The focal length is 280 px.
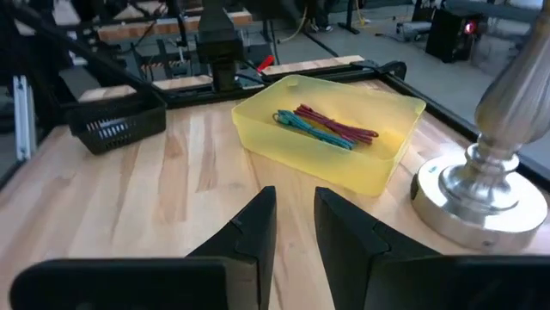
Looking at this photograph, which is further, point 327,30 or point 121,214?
point 327,30

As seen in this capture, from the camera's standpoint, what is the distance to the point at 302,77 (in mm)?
545

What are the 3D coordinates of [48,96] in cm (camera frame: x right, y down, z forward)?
(-44.0, -11.2, 54.3)

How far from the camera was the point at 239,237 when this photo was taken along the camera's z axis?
0.07 metres

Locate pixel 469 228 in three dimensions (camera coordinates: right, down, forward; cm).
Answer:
(20.1, 7.7, 28.5)

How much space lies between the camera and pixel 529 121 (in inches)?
9.62

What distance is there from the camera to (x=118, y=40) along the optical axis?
143.4cm

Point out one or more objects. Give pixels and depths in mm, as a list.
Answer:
- teal marker [310,129]: 483 mm
- bin [377,168]: 331 mm

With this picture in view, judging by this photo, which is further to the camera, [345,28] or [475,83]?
[345,28]

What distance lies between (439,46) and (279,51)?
1.79 metres

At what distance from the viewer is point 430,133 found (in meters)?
0.48

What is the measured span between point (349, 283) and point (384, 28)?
15.735 ft

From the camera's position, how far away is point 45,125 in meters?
0.56

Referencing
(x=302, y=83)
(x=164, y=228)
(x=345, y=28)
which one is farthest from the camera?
(x=345, y=28)

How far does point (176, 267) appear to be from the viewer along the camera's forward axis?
0.116ft

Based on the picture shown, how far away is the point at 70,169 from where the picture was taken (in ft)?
1.49

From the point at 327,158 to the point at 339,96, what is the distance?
18.9cm

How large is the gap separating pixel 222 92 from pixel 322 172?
33.6 centimetres
